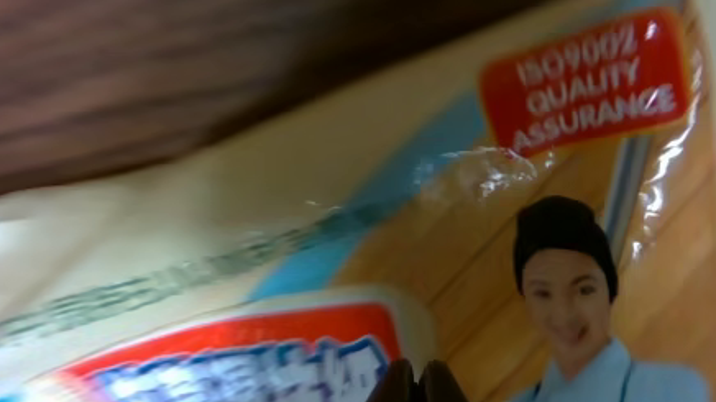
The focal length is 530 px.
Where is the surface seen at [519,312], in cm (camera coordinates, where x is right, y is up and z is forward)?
(3.7, -2.5, 11.7)

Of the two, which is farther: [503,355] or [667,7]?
[503,355]

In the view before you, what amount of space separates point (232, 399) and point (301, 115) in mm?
72

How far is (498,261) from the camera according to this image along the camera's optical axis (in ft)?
0.378

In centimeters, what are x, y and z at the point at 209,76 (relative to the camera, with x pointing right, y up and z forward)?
(-3.2, 2.8, 12.1)

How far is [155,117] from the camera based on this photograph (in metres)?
0.127

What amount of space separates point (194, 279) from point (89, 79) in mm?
51

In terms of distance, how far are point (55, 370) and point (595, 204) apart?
0.136 meters

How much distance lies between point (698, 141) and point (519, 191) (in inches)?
1.54

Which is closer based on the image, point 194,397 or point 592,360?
point 592,360

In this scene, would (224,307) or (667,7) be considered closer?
(667,7)

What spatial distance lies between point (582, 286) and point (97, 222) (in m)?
0.113

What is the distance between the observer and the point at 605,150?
0.104m

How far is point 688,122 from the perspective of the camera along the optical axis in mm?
102

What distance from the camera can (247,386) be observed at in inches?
5.26

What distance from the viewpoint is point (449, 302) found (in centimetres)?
12.0

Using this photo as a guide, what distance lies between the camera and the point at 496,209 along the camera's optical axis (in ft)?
0.368

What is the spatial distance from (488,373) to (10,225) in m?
0.119

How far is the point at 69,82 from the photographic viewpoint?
0.126 meters

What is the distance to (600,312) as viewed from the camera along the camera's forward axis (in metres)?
0.114

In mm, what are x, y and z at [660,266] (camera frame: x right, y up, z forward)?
(68, -15, 113)
